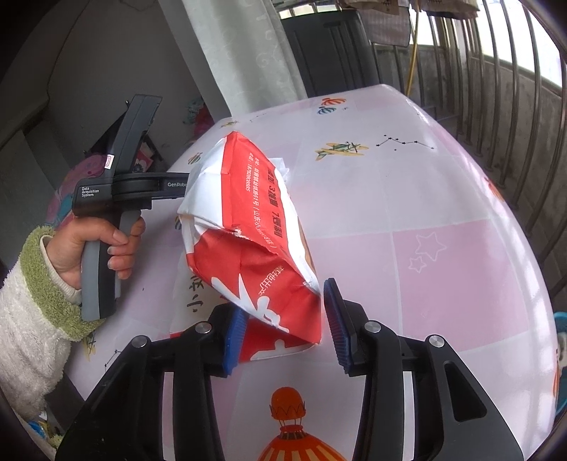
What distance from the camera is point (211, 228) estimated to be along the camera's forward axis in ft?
0.248

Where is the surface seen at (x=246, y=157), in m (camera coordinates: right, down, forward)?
(-0.021, -0.038, 0.104)

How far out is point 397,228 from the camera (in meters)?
0.155

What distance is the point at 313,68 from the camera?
73.9 cm

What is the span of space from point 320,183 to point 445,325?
0.179 meters

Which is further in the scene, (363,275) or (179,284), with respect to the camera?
(179,284)

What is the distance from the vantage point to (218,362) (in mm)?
63

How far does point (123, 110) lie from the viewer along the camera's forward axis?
1537 mm

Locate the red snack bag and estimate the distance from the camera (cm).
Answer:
[255,248], 8.4 cm

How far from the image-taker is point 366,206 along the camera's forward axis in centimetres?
18.1

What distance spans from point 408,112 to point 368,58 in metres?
0.638

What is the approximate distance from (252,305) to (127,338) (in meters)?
0.183

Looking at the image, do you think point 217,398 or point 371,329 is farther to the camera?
point 217,398

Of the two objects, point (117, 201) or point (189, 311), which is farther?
point (189, 311)

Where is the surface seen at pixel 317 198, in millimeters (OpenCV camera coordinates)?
(28, -34, 210)

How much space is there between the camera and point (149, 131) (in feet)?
5.734

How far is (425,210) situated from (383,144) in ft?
0.421

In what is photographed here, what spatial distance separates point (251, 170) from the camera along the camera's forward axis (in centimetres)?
10.2
